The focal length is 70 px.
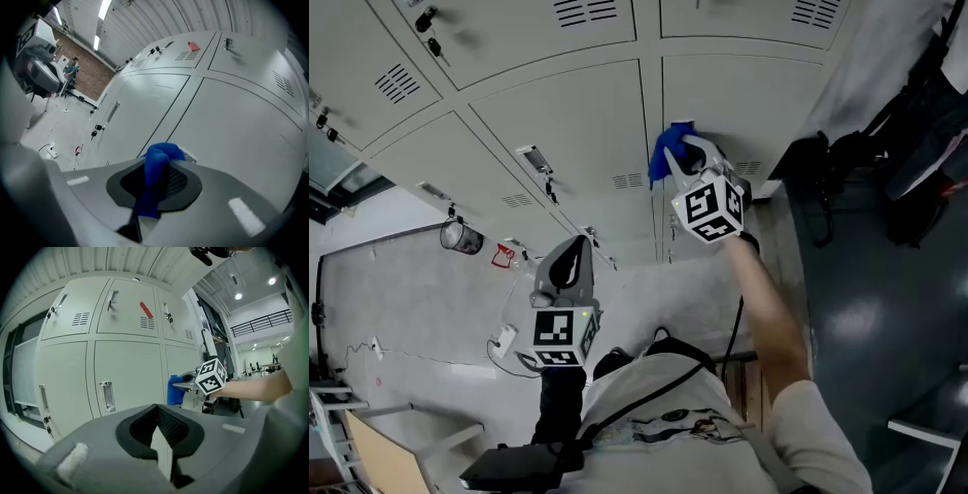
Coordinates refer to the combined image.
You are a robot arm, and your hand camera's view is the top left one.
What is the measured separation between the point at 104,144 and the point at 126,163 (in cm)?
19.7

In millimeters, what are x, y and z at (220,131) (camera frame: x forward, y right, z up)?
(75, 84, -12)

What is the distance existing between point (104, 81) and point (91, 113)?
14.655 feet

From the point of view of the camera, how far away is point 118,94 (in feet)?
0.924

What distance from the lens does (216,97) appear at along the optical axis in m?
0.090

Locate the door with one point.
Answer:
[241, 130]

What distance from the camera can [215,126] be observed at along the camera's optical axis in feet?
0.265

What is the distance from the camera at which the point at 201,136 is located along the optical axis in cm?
8.7

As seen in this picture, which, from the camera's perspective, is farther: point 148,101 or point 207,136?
point 148,101

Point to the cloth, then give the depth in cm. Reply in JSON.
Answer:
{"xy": [157, 166], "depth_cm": 8.2}

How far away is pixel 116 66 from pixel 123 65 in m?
0.851

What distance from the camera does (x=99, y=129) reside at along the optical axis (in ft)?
0.874

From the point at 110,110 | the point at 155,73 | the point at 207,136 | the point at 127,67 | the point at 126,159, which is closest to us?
the point at 207,136

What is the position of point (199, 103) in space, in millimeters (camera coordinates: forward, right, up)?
(102, 68, 29)

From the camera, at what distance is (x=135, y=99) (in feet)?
0.647

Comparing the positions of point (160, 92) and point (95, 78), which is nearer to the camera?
point (160, 92)

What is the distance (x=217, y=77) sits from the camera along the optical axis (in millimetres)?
96

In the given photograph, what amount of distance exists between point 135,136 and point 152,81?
0.152 m

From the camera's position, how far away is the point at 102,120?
0.295 m
